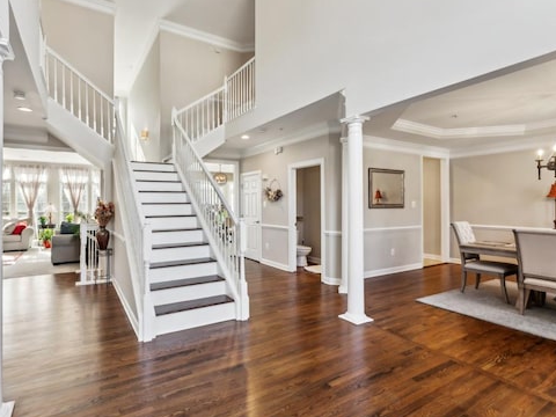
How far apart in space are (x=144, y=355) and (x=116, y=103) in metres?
4.20

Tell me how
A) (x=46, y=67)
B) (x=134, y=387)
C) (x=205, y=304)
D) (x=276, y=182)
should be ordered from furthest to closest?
(x=276, y=182) > (x=46, y=67) > (x=205, y=304) > (x=134, y=387)

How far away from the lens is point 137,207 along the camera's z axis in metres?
3.25

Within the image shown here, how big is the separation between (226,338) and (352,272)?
1.62 metres

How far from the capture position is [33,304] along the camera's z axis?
3.84 meters

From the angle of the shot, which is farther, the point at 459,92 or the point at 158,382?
the point at 459,92

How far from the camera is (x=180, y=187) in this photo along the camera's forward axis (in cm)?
516

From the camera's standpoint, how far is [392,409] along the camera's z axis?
7.11 feet

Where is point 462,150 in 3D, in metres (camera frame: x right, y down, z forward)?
(3.87, -1.26, 7.11)

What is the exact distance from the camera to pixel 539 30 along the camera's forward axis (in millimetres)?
2288

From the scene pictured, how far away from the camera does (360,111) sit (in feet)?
11.5

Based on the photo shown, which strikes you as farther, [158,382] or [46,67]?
[46,67]

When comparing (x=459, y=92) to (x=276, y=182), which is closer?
(x=459, y=92)

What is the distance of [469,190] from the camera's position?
280 inches

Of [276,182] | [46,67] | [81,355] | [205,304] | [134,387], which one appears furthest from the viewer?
[276,182]

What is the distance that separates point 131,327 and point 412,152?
5764 millimetres

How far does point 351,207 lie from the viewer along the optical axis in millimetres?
3764

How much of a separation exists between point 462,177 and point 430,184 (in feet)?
2.59

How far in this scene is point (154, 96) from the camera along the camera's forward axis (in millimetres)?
6866

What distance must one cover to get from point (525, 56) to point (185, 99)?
5968 millimetres

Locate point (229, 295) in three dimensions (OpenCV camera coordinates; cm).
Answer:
(-59, 102, 369)

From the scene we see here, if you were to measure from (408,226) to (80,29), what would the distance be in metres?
7.45

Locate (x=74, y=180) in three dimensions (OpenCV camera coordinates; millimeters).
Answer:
(-7618, -1064, 10951)
